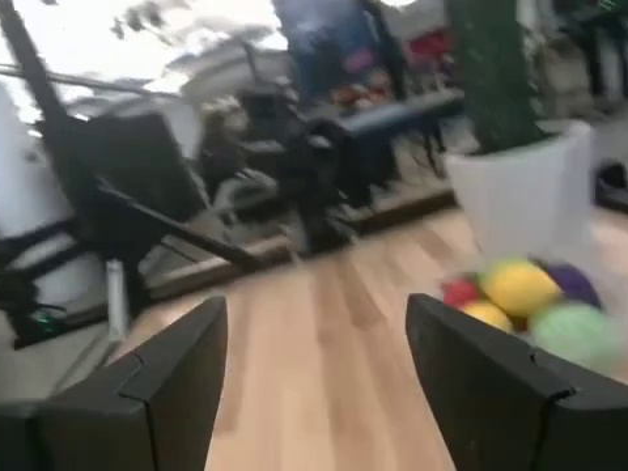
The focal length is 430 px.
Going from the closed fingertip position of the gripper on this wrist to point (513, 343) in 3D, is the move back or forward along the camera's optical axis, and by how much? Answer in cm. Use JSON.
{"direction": "back", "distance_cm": 3.0}

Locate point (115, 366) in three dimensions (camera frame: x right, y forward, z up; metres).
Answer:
(-0.032, 0.065, -0.021)

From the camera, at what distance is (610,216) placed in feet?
1.837

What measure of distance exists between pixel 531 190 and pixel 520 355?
0.421m

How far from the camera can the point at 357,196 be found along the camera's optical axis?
1.161 meters

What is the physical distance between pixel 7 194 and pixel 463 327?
4560mm

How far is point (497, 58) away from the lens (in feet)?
1.453

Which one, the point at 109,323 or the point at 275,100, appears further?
the point at 109,323

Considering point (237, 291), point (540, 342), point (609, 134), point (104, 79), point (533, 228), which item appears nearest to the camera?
point (540, 342)

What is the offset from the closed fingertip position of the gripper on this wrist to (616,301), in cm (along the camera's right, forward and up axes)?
(22.8, 23.2, -3.1)

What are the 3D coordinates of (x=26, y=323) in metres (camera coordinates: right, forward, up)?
(-0.556, 0.774, -0.171)

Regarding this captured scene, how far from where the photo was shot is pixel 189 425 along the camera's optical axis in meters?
0.073

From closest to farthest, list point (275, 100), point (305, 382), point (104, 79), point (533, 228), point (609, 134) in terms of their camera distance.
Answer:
point (305, 382) → point (533, 228) → point (275, 100) → point (609, 134) → point (104, 79)

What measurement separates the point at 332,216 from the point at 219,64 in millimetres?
4506

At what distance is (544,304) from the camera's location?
1.134 ft

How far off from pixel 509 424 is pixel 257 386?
410mm

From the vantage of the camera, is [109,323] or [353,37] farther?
[353,37]

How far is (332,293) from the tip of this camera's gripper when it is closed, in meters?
0.494

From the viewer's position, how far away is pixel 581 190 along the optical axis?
1.512 feet

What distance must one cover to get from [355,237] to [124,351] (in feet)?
1.386

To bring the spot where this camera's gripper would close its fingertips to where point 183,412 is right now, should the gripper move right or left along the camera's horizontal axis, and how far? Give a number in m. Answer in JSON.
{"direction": "left", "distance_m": 0.023}

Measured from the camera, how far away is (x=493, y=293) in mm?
370

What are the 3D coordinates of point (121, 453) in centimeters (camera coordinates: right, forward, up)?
(-2.3, 4.9, -2.6)

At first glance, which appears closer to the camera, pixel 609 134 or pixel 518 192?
pixel 518 192

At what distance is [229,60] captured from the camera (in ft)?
15.516

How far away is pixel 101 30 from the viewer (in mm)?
4294

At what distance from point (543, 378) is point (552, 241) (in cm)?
45.5
